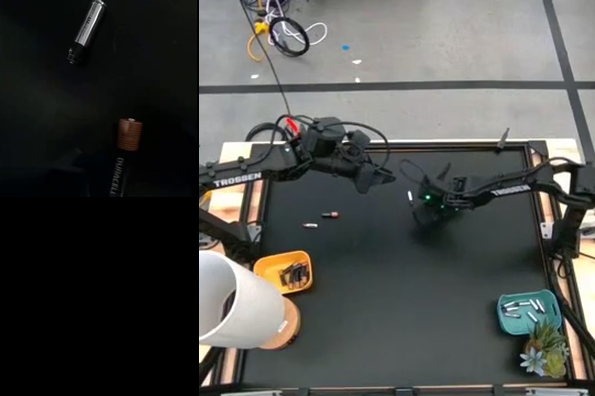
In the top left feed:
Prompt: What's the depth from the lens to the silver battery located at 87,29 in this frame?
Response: 4.3 in

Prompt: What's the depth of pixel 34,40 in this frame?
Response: 4.7 in

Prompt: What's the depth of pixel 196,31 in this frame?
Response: 3.7 in

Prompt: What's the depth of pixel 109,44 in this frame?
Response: 4.2 in

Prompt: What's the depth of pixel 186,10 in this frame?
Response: 3.8 in

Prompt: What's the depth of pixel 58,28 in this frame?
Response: 4.5 in

